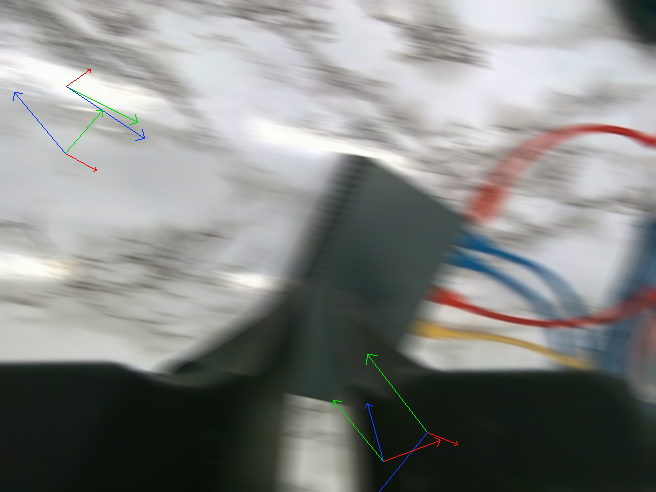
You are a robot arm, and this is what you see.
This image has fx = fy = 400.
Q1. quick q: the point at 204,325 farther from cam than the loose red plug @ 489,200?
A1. nope

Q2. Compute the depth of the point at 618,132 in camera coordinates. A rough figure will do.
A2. 37 cm

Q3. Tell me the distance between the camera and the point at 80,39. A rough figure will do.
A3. 19 cm

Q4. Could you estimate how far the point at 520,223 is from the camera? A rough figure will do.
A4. 34 cm

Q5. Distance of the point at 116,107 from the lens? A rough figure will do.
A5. 20 cm

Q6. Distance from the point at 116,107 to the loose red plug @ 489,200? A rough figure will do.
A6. 26 cm

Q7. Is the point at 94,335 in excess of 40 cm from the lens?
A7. nope

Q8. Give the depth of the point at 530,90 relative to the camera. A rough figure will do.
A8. 31 cm

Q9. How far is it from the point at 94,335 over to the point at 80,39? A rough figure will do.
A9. 15 cm

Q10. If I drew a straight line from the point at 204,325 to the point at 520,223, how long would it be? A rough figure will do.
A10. 27 cm

